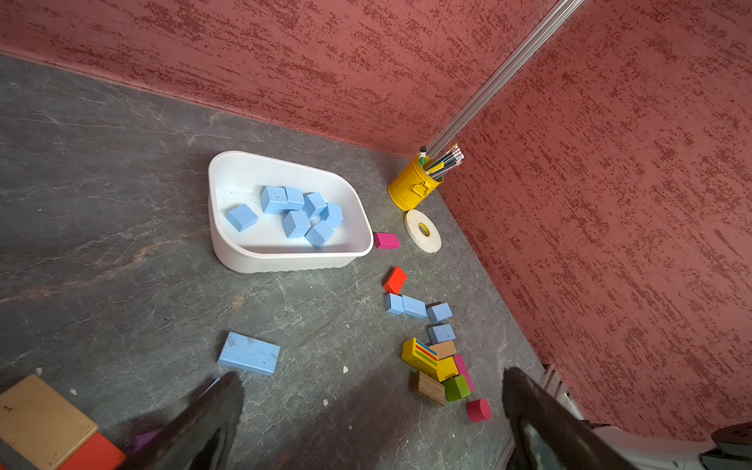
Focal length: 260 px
<question>Discarding the one that sits lower in the picture, which of the brick @ x=427, y=387 or the matte sky-blue cube @ x=296, y=222 is kept?</question>
<answer>The matte sky-blue cube.</answer>
<question>If someone at the camera is told to take the rightmost of the two, which do they pick, the light blue building block @ x=252, y=355 or the brick @ x=427, y=387?</question>
<answer>The brick.</answer>
<question>Compared with the brick @ x=427, y=387, does the matte sky-blue cube @ x=296, y=222 have more room between it and the photo's bottom edge?</question>
<answer>Yes.</answer>
<question>Would a gripper moving from the matte sky-blue cube @ x=296, y=222 to the brick @ x=427, y=387 need to go rightward in the frame?</question>
<answer>Yes.</answer>
<question>If the gripper moved left, as seen from its wrist camera, would that carry it toward the light blue building block @ x=252, y=355?</question>
<answer>Yes.</answer>
